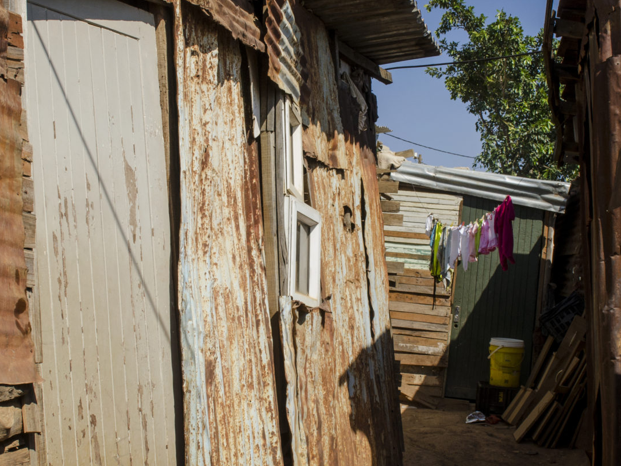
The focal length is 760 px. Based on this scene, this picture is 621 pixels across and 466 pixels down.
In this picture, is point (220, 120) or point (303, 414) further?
point (303, 414)

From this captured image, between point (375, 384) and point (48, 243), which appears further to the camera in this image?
point (375, 384)

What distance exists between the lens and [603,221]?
5332 millimetres

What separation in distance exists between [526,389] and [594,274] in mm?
5907

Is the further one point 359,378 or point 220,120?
point 359,378

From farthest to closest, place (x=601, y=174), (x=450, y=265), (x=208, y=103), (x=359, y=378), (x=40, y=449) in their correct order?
1. (x=450, y=265)
2. (x=359, y=378)
3. (x=601, y=174)
4. (x=208, y=103)
5. (x=40, y=449)

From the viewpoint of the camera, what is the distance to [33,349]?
2.94 m

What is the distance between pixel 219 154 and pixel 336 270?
2.49 m

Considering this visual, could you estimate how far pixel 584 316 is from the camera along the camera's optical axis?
8.86 meters

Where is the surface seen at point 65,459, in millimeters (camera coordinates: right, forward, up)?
(-1043, 3209, -963)

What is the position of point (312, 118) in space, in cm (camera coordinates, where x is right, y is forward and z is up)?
(1, 636, 96)

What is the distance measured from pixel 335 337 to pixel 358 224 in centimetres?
140

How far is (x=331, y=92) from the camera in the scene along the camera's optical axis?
275 inches

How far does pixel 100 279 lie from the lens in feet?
11.7

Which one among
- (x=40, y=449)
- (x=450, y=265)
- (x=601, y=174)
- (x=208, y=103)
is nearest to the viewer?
(x=40, y=449)

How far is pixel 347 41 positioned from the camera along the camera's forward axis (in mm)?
7540

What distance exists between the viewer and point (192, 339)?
4.12 meters

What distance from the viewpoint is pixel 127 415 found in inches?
144

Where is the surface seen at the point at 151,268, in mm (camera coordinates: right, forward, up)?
(-836, 3977, -187)

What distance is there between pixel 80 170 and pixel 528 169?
17.8 meters

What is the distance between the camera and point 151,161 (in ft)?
13.2

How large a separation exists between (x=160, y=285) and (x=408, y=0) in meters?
3.66

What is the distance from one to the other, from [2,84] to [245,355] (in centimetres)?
231
